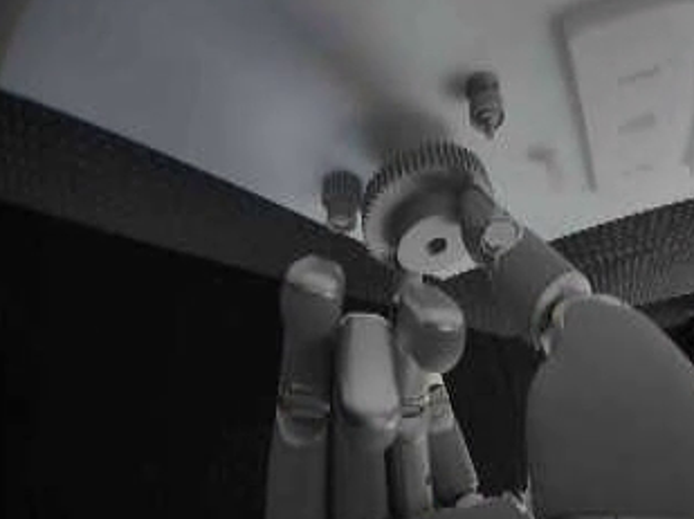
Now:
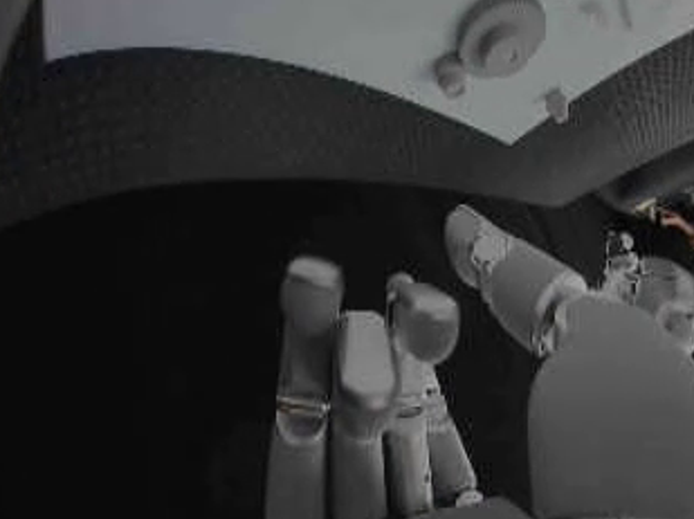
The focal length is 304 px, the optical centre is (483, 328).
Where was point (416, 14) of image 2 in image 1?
[291, 122]
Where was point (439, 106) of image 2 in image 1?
[343, 229]
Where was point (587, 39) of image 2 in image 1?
[535, 192]
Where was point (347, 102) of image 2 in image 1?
[228, 200]
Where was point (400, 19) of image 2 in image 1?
[272, 124]
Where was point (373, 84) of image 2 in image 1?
[255, 190]
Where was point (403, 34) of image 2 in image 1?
[278, 143]
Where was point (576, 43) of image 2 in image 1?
[520, 194]
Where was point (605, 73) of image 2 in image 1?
[558, 230]
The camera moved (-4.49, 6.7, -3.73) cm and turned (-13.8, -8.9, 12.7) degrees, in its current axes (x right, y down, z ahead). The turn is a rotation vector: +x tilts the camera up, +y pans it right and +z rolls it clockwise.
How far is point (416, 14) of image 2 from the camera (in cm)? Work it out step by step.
In image 1: (291, 122)
Lens distortion: too large to triangulate
Depth ≈ 13.6 cm
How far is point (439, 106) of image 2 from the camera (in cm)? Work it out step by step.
In image 1: (343, 229)
Lens distortion: too large to triangulate
Depth ≈ 22.7 cm
